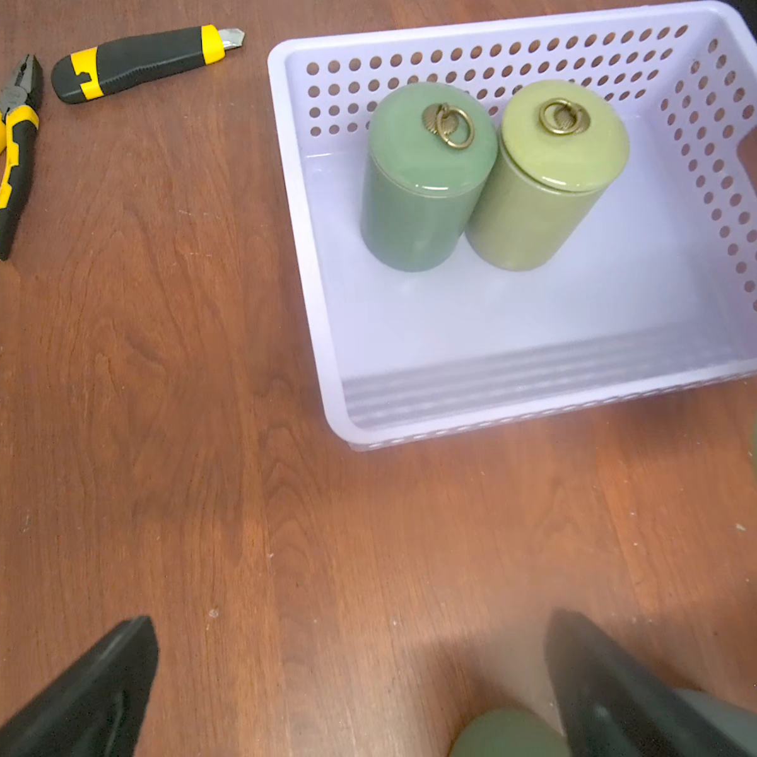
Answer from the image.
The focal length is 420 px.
<question>Going by the picture, should the green canister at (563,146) be shifted right or left to make it less off-centre?</question>
<answer>left</answer>
<question>If you pull the basket at (719,274) toward the centre of the photo, on which side of it are you, right or left?</question>
<answer>left</answer>
